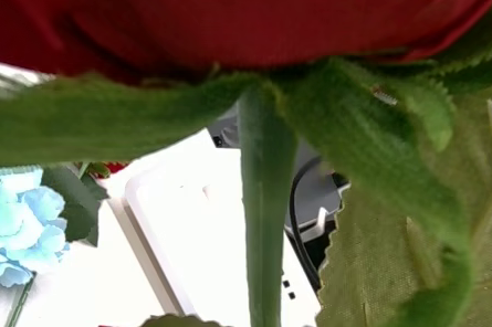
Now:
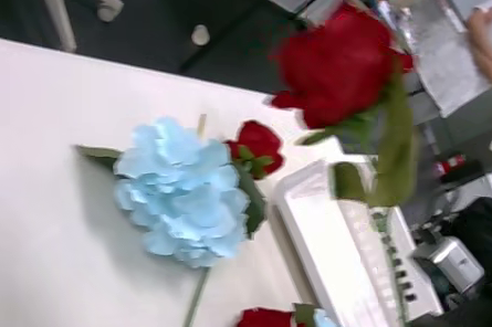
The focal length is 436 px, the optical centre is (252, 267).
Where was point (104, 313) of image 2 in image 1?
out of view
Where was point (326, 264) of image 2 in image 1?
[195, 269]
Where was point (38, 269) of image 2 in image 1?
out of view
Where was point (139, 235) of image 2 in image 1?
out of view
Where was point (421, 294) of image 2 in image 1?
[300, 292]
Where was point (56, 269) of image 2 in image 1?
out of view
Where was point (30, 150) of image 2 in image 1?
out of view
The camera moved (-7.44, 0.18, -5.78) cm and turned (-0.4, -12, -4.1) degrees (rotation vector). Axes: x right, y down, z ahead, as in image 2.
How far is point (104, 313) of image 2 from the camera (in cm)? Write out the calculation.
In image 1: out of view, so can't triangulate
Estimated depth ≈ 40.4 cm
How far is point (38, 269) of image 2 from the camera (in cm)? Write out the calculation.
In image 1: out of view, so can't triangulate
Estimated depth ≈ 37.0 cm
